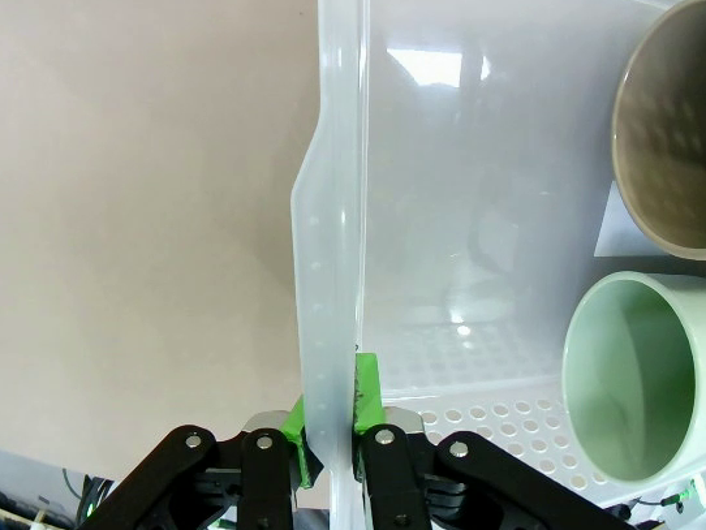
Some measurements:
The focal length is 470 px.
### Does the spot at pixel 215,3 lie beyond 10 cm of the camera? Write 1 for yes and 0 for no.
1

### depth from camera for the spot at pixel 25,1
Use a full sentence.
The spot at pixel 25,1 appears at a camera distance of 15.0 cm.

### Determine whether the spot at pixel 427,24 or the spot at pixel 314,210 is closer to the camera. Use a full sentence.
The nearer to the camera, of the spot at pixel 427,24 and the spot at pixel 314,210, is the spot at pixel 314,210.

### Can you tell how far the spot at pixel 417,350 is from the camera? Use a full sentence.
The spot at pixel 417,350 has a depth from the camera of 23.6 cm.

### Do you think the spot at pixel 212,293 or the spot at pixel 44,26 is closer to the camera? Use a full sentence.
Of the two, the spot at pixel 212,293 and the spot at pixel 44,26, the one nearest the camera is the spot at pixel 44,26.

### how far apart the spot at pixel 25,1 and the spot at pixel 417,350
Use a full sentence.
Between the spot at pixel 25,1 and the spot at pixel 417,350, the distance is 25.5 cm.

